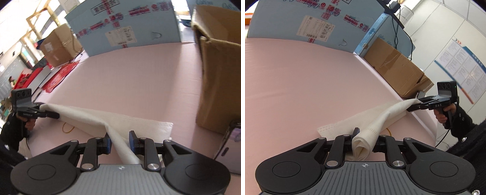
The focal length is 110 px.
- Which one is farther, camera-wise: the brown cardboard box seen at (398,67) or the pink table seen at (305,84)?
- It would be the brown cardboard box.
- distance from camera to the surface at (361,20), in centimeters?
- Estimated at 37 centimeters.
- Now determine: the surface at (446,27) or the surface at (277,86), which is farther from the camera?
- Farther: the surface at (446,27)
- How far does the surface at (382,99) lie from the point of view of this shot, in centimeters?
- I'd estimate 32 centimeters.
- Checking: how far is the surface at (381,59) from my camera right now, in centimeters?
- Its depth is about 49 centimeters.
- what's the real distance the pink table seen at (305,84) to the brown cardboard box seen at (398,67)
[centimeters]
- ~37 centimeters
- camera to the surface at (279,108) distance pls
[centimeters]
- Roughly 12 centimeters from the viewpoint.
